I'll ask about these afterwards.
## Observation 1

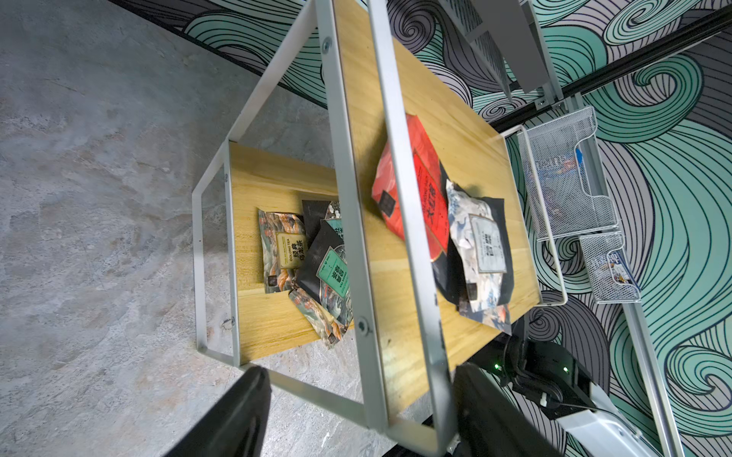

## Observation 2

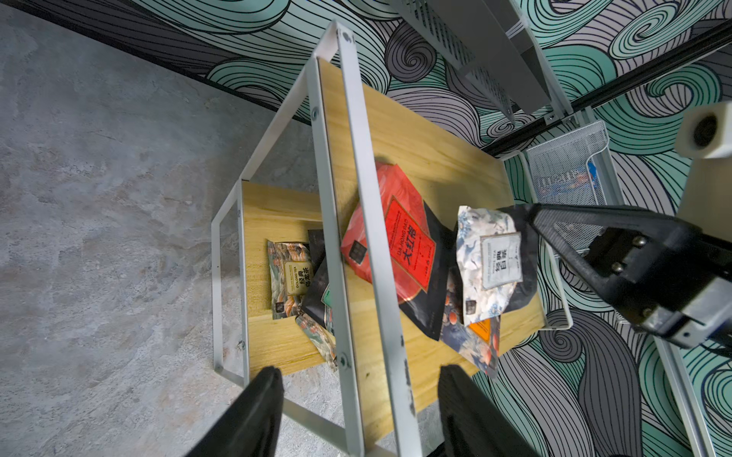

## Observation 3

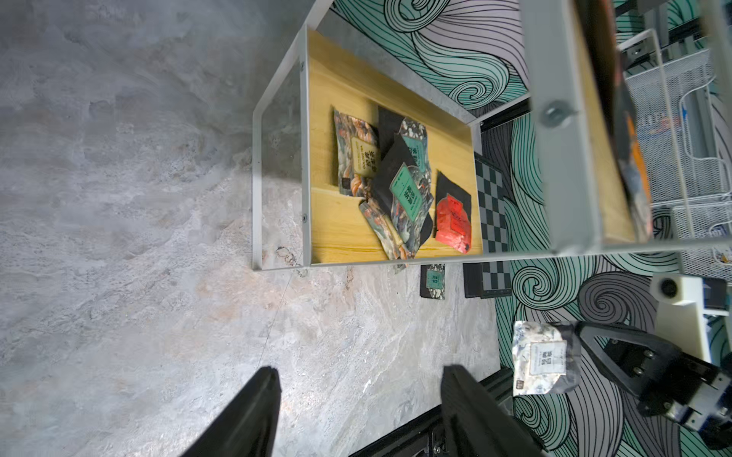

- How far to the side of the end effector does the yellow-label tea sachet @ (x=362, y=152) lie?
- Should be 0.001 m to the right.
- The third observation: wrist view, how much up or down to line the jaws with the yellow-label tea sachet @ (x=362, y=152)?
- Should be 0.041 m up.
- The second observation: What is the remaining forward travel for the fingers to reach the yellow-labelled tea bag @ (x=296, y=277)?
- About 0.176 m.
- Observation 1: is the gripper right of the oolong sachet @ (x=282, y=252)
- Yes.
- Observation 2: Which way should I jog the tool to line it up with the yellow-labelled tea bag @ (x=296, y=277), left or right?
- Left, no doubt.
